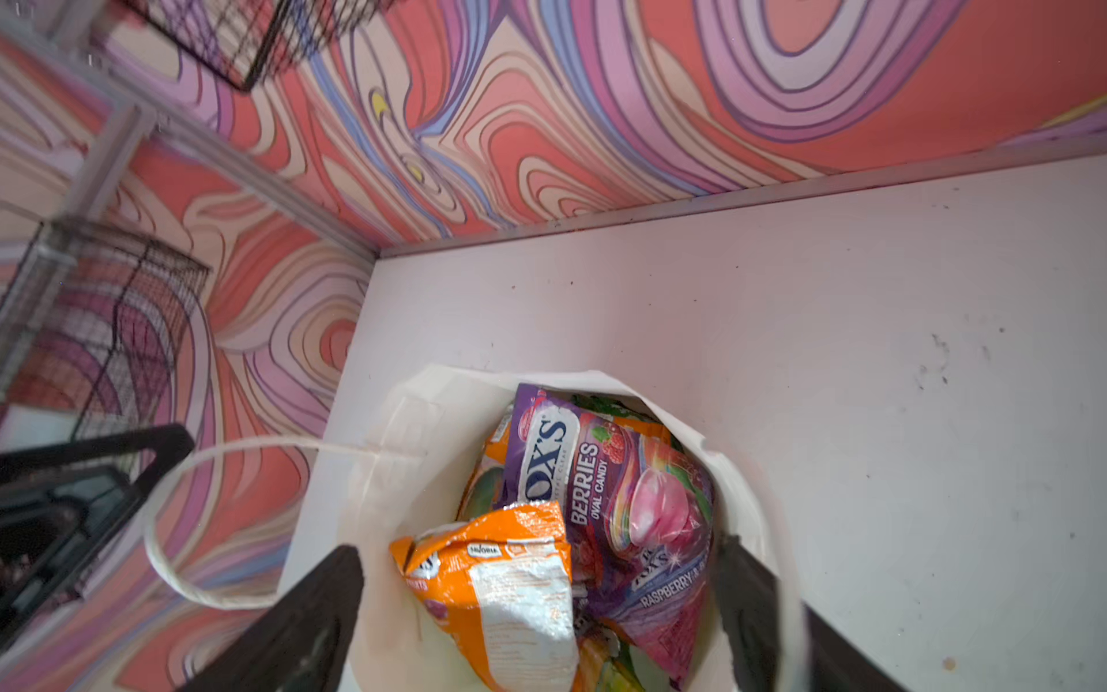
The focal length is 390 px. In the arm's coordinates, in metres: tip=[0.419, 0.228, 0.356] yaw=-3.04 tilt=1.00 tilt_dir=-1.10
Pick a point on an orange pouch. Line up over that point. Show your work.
Orange pouch: pixel (486, 570)
Going straight down, the gripper lands at: (665, 546)
Error right in the image ≈ -0.087 m
Error up in the image ≈ -0.010 m
Image right, in the arm's axes = (cos(yaw), sin(yaw)) = (cos(-3.04), sin(-3.04)) = (-0.995, -0.101)
Image up, in the arm's axes = (-sin(yaw), cos(yaw)) = (0.101, -0.995)
Move = error right × image right + error up × image up = -0.087 × (-0.995, -0.101) + (-0.010) × (0.101, -0.995) = (0.086, 0.019) m
Target = tip + move = (0.419, 0.228) + (0.086, 0.019) = (0.505, 0.247) m
Length of the move = √(0.086² + 0.019²) = 0.088 m
Lined up before moving (within 0.02 m)? 0.088 ≥ 0.02, so no
